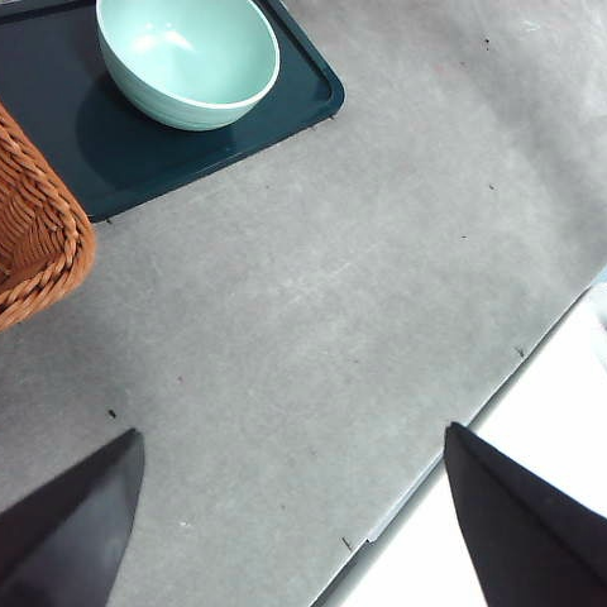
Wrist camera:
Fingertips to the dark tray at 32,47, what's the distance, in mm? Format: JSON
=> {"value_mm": 375}
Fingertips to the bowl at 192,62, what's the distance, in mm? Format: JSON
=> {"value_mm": 381}
